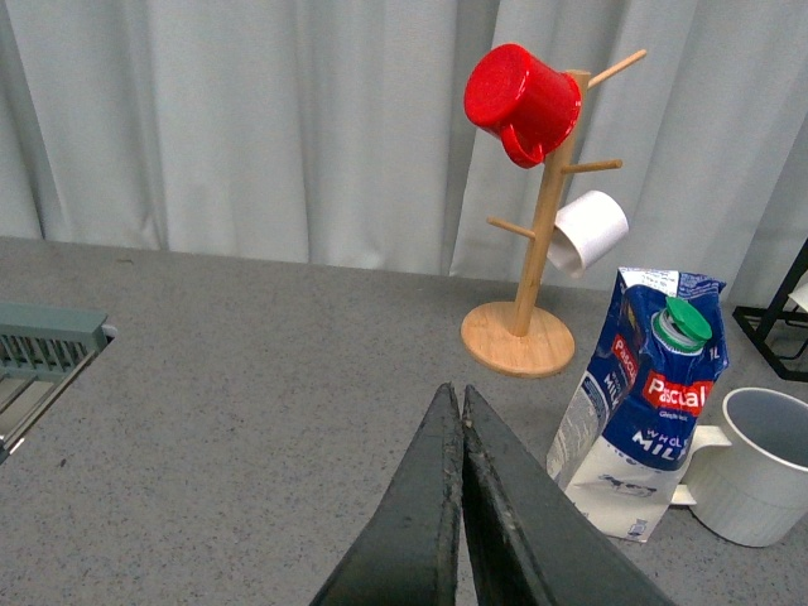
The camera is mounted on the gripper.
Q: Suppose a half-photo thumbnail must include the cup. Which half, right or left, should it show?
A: right
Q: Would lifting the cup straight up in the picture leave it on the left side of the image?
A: no
